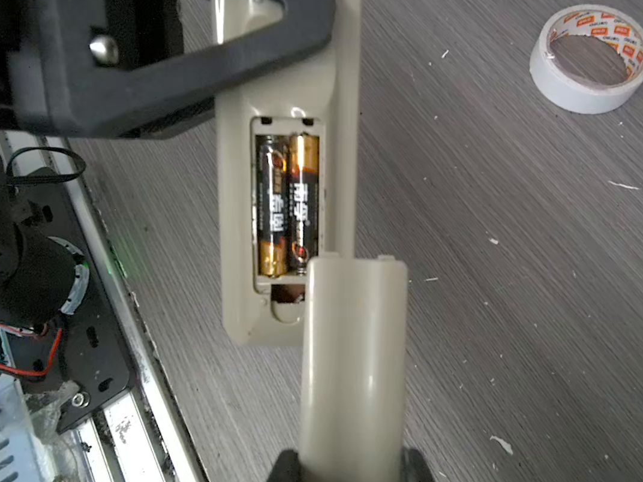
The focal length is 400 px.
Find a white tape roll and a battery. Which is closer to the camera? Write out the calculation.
White tape roll: pixel (576, 94), depth ≈ 33.5 cm
Battery: pixel (305, 144), depth ≈ 13.3 cm
Depths: 13.3 < 33.5
Answer: battery
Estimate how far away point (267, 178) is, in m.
0.14
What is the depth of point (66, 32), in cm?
10.2
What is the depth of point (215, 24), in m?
0.13
